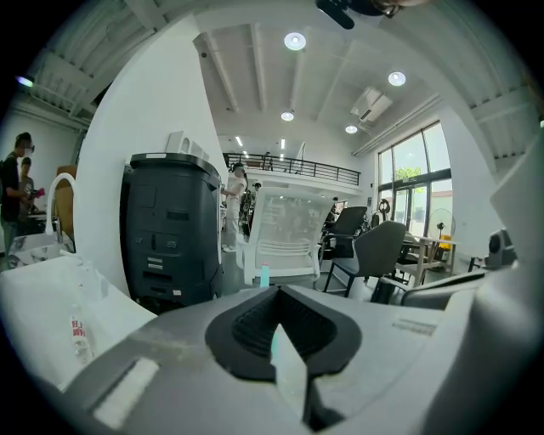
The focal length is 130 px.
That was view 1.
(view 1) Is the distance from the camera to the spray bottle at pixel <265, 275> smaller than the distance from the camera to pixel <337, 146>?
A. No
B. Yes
B
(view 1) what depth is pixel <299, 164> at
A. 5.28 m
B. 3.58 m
A
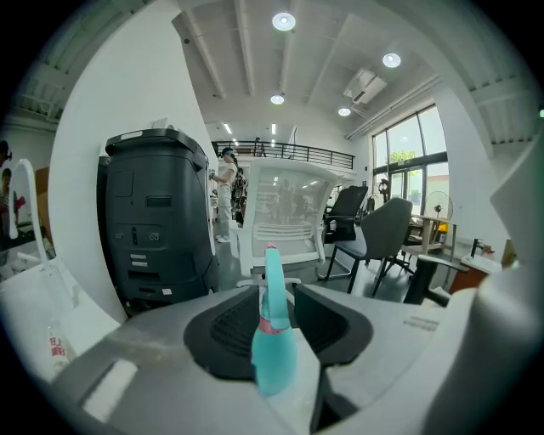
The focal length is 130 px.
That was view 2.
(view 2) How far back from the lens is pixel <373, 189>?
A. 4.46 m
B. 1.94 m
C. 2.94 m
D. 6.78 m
A
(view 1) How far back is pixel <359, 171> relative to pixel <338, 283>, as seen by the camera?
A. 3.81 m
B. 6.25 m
A
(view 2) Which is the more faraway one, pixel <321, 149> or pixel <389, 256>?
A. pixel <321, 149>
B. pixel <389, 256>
A
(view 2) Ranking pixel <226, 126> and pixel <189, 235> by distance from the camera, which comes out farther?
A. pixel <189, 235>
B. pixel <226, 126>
B
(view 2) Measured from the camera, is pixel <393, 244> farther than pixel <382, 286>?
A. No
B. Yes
A
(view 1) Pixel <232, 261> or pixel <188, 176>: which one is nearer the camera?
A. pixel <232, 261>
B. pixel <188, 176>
B
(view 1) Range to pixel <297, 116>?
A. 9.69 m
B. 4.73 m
B
